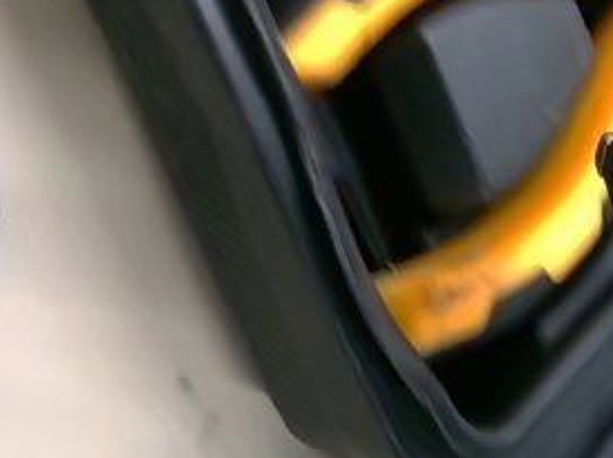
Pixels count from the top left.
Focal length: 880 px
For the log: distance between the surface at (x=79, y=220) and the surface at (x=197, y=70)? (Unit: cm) 3.0 cm
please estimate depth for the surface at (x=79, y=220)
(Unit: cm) 10.8 cm
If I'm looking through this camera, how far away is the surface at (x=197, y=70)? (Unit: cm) 8.8 cm
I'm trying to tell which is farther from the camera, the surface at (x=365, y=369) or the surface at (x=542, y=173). the surface at (x=542, y=173)
